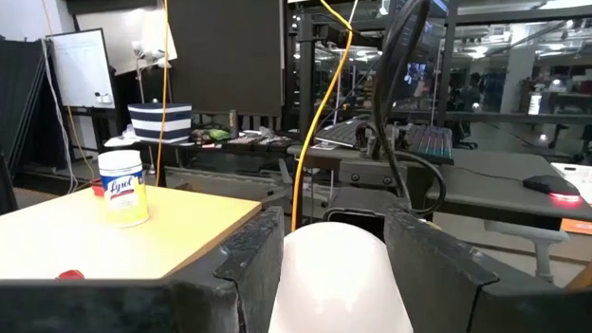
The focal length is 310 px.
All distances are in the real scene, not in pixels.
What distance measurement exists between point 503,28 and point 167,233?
308.0 cm

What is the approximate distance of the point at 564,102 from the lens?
2624 mm

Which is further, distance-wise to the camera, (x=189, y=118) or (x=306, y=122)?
(x=189, y=118)

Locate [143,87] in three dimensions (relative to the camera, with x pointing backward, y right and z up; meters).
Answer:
(-2.623, -1.298, 0.672)

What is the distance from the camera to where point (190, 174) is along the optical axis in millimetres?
2640

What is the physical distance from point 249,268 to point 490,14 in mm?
3283

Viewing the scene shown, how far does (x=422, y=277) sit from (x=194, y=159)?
2.934m

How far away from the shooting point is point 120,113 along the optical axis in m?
2.497

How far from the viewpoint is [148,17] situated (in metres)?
2.419

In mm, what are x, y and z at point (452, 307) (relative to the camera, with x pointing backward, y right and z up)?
(-65, 34, -31)

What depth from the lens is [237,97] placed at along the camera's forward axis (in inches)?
98.48

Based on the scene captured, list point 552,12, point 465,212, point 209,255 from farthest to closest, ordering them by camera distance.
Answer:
point 552,12
point 465,212
point 209,255

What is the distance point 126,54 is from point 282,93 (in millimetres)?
1345

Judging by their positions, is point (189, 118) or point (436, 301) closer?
point (436, 301)

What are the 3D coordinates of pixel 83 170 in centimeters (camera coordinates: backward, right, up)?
(-286.9, -198.4, -3.5)

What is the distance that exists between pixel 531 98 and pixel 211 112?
9.226ft

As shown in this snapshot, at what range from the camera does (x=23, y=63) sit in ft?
8.094

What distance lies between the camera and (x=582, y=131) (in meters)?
2.612

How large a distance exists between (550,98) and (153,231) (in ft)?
10.782

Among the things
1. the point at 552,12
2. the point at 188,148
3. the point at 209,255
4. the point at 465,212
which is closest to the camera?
the point at 209,255

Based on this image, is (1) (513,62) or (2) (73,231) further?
(1) (513,62)

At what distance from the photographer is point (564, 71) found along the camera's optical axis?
258.8 centimetres

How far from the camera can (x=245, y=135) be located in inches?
71.74
